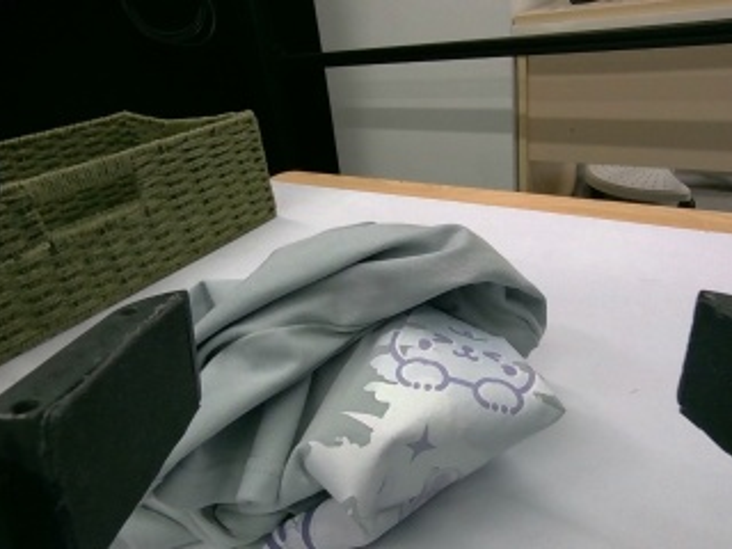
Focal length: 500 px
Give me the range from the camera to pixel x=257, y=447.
approximately 199 mm
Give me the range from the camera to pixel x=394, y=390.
approximately 189 mm
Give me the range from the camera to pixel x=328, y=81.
approximately 1829 mm
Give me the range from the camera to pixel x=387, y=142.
approximately 1802 mm
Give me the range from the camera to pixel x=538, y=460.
approximately 231 mm
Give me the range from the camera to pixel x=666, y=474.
approximately 212 mm
